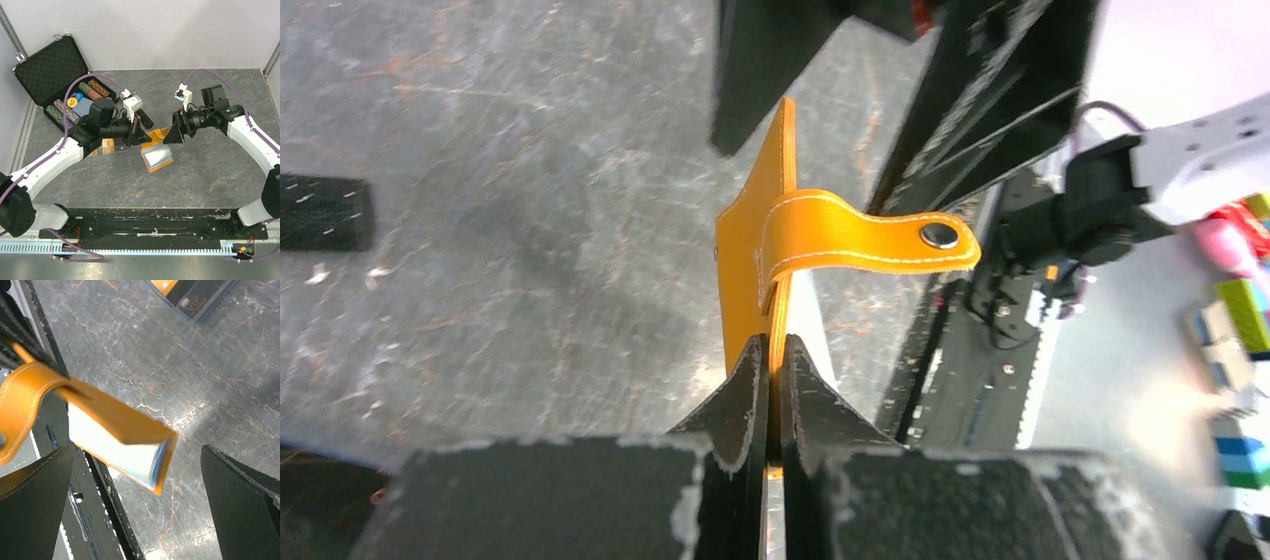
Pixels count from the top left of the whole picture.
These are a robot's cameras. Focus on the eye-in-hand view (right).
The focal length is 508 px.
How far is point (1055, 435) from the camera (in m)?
0.48
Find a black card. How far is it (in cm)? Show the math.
Position in the image: (321, 210)
Edge pixels: (328, 176), (328, 251)
Size in the image = 251 - 176 = 75 px
Real size: about 3.7 cm
Distance = focal length * real size / size in the image = 508 * 3.7 / 75 = 25.1 cm
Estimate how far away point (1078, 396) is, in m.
0.51
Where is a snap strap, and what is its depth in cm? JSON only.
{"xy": [940, 237], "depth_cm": 12.1}
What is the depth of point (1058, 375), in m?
0.51
